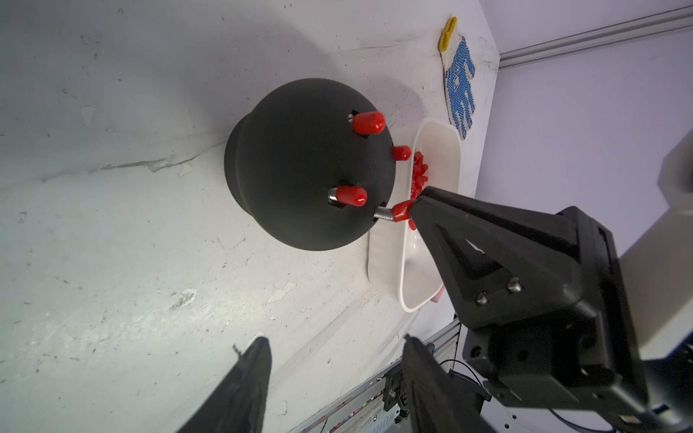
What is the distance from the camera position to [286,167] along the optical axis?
0.447 feet

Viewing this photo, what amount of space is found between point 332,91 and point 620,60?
805mm

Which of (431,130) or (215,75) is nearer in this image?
(215,75)

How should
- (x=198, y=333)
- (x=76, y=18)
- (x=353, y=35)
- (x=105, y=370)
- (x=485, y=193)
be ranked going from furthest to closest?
(x=485, y=193) > (x=353, y=35) > (x=198, y=333) > (x=105, y=370) > (x=76, y=18)

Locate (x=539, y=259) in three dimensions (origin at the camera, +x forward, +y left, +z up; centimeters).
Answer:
(11.6, -9.5, -2.1)

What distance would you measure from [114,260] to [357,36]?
0.31 m

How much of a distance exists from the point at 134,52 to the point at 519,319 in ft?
0.88

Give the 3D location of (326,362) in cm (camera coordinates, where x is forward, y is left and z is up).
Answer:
(32.4, 2.0, -18.6)

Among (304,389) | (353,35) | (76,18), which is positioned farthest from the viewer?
(304,389)

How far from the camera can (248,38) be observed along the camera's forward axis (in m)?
0.20

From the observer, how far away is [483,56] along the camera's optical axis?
1.896ft

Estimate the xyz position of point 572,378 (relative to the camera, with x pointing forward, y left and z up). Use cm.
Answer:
(10.3, -9.8, -6.6)

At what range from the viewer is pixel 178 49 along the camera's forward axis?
0.549ft

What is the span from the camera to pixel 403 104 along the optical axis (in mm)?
371

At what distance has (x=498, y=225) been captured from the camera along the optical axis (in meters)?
0.14

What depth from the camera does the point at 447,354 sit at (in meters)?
0.70

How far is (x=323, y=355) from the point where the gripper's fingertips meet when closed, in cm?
25.5

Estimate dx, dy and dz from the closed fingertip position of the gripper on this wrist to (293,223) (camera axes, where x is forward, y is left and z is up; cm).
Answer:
(5.3, 2.9, 4.5)

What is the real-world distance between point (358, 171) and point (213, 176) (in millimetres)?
123

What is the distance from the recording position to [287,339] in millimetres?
272

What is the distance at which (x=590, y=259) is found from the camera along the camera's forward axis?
4.77 inches

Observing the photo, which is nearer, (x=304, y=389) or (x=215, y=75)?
(x=215, y=75)

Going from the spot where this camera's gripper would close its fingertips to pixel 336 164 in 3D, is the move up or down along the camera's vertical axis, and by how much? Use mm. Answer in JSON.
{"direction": "up", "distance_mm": 76}

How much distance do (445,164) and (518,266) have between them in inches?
12.48

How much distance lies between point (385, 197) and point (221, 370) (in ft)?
0.69

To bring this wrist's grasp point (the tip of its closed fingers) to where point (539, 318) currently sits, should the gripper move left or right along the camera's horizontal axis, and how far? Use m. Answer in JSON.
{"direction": "right", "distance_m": 0.098}

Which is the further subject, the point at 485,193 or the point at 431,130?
the point at 485,193
